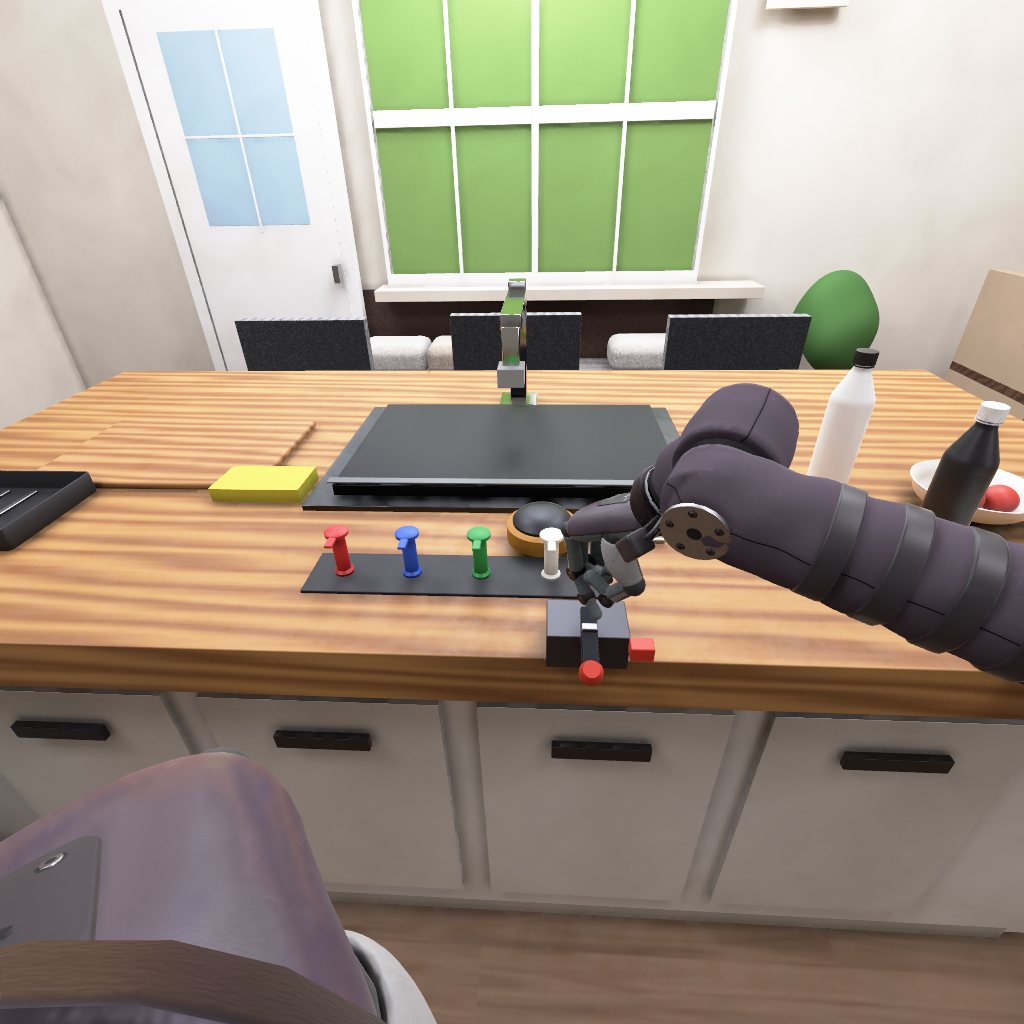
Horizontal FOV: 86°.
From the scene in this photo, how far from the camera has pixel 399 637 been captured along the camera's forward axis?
2.484 ft

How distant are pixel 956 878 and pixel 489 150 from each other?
2.797 meters

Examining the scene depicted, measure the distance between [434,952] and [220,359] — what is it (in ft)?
9.325

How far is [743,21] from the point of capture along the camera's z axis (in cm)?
216.6

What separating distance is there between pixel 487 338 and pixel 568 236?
0.749 m

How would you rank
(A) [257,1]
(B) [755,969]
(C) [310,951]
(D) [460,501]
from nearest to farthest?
(C) [310,951] → (D) [460,501] → (B) [755,969] → (A) [257,1]

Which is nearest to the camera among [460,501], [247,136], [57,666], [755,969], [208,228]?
[57,666]

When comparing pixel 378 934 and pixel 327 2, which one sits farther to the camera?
pixel 327 2

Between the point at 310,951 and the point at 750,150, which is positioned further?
the point at 750,150

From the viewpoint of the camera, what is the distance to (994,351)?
229.3 cm

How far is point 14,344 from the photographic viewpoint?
8.938ft

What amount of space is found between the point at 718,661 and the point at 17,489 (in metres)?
1.388

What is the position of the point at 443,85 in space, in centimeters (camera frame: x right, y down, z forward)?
(-28.3, -176.1, 225.8)

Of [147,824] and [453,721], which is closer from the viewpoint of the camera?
[147,824]

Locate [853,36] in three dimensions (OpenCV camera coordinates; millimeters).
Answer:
(1355, -1887, 2171)

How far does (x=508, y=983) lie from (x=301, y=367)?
2109 millimetres

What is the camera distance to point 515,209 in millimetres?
2479

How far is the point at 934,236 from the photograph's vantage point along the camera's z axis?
8.254 feet

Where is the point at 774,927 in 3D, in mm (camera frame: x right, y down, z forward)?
(582, 921, 1213)

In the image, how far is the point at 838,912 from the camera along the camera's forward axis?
3.834 ft

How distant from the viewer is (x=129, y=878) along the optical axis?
0.207 feet

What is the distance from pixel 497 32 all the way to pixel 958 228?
2203 millimetres

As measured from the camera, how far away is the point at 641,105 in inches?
88.40
